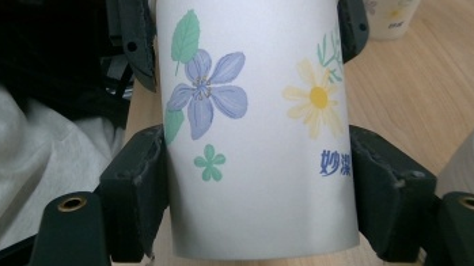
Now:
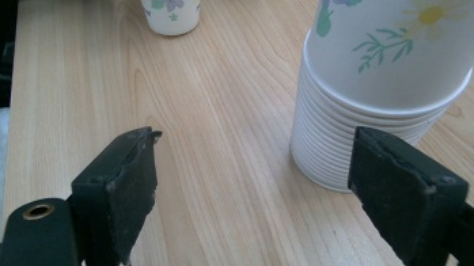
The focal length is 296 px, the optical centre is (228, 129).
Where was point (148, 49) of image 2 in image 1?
hidden
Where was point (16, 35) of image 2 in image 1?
hidden
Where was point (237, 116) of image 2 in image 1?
hidden
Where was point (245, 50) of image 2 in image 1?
[359, 113]
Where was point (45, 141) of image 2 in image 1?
hidden
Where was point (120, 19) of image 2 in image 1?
hidden
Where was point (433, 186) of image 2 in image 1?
on the gripper
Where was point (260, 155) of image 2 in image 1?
hidden
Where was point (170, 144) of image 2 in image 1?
hidden
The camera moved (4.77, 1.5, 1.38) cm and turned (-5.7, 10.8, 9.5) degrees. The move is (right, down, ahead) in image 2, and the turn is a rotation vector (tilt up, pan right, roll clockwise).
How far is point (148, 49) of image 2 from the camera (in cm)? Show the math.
In image 1: hidden, so can't triangulate
Depth by eye ≈ 29.6 cm
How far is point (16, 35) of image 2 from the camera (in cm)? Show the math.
In image 1: hidden, so can't triangulate
Depth by eye ≈ 33.4 cm
